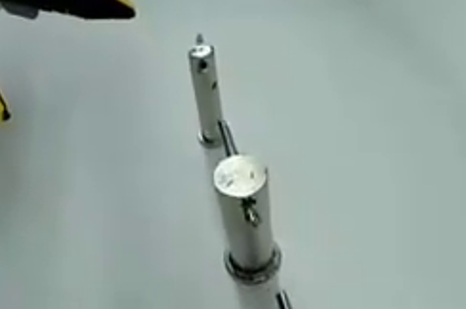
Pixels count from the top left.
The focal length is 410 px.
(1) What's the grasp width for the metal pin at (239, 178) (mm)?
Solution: 20 mm
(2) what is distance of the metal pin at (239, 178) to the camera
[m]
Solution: 0.140 m
